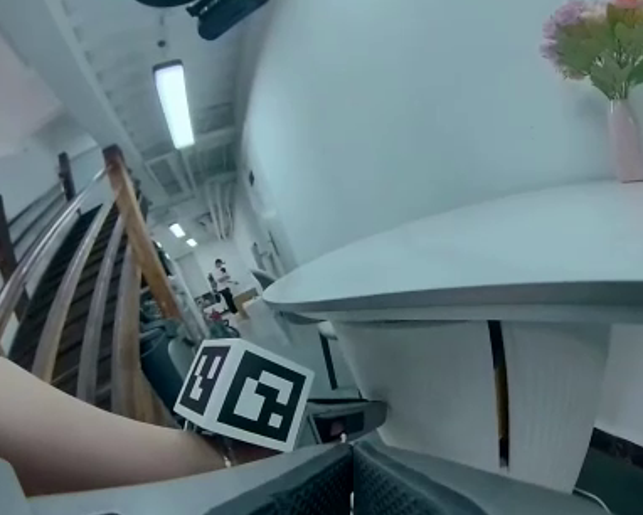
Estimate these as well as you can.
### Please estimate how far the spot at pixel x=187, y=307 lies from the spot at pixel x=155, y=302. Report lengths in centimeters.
Approximately 51 cm.

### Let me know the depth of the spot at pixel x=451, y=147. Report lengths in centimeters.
Approximately 68 cm.

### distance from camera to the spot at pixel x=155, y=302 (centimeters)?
Approximately 214 cm.

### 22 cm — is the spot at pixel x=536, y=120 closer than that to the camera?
No.

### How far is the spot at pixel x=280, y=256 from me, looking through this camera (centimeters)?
Approximately 334 cm.

